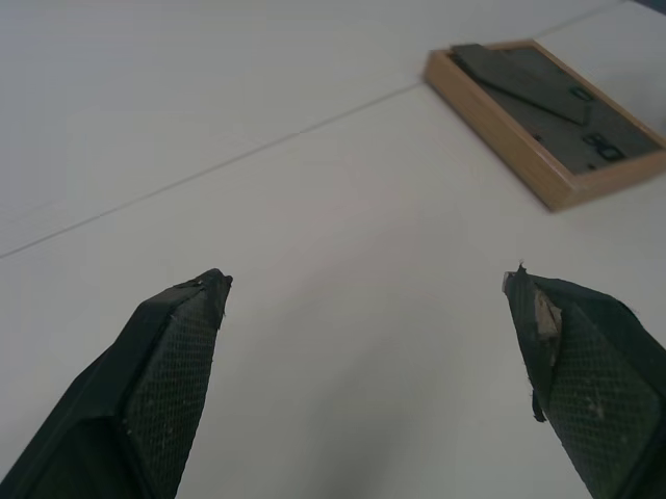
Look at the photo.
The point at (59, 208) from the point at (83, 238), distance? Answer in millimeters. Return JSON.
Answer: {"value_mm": 28}
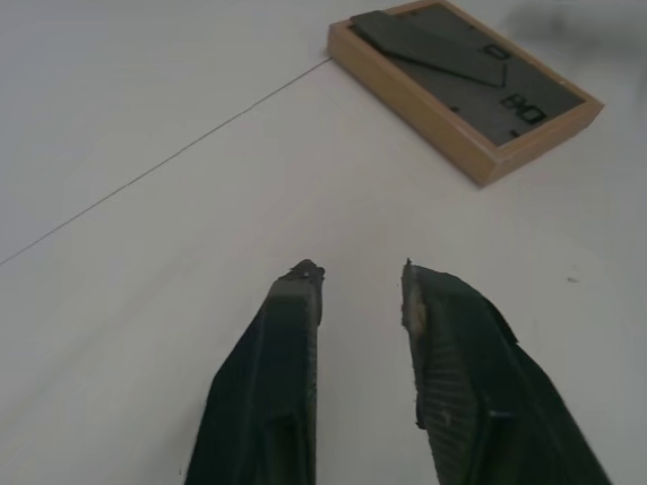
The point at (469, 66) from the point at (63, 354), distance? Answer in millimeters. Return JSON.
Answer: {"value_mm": 267}
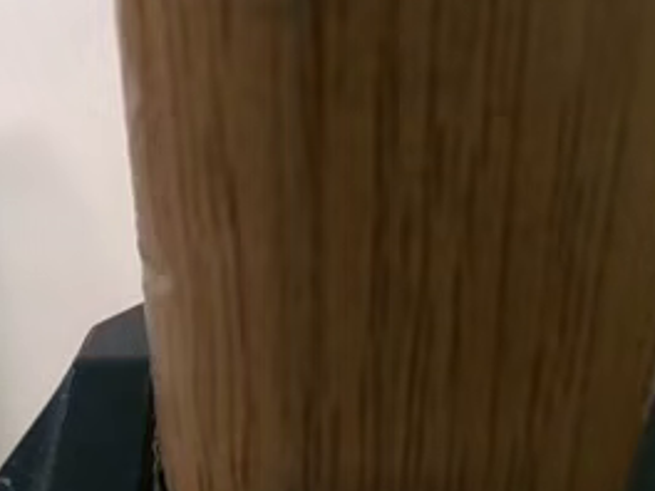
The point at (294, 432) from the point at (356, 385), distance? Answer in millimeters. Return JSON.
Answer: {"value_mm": 5}
